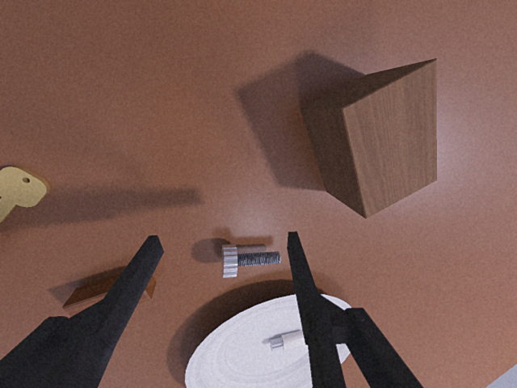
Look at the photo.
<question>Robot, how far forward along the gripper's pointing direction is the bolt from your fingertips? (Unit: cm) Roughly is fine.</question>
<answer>I'd say 3 centimetres.</answer>
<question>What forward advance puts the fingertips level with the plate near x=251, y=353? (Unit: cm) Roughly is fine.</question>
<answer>That'd be 2 centimetres.</answer>
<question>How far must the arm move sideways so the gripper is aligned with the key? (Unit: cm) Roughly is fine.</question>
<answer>14 centimetres left.</answer>
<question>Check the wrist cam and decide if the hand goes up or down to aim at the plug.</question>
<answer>It's down.</answer>
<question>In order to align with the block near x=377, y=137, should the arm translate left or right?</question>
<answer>Confirmed: right.</answer>
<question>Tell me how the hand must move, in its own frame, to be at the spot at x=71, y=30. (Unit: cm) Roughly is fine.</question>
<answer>The move is 8 centimetres left, 11 centimetres up and 5 centimetres forward.</answer>
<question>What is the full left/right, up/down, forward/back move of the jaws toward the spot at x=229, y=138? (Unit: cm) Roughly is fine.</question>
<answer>Roughly 0 centimetres right, 5 centimetres up and 6 centimetres forward.</answer>
